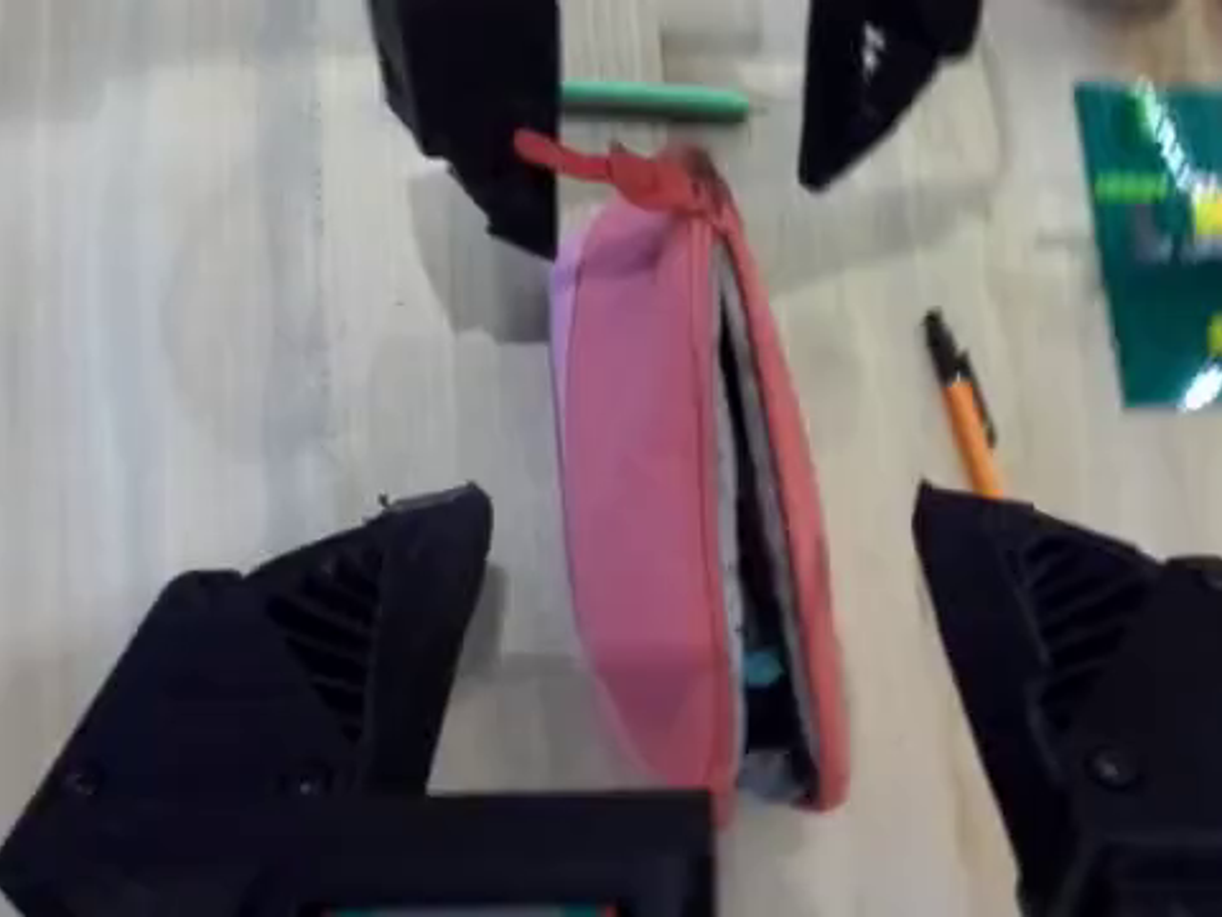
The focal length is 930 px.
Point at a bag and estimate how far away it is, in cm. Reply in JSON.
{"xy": [691, 482], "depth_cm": 27.1}
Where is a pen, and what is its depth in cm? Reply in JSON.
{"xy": [955, 373], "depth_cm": 39.9}
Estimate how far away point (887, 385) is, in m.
0.40
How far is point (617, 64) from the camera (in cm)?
39.4
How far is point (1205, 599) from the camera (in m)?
0.14
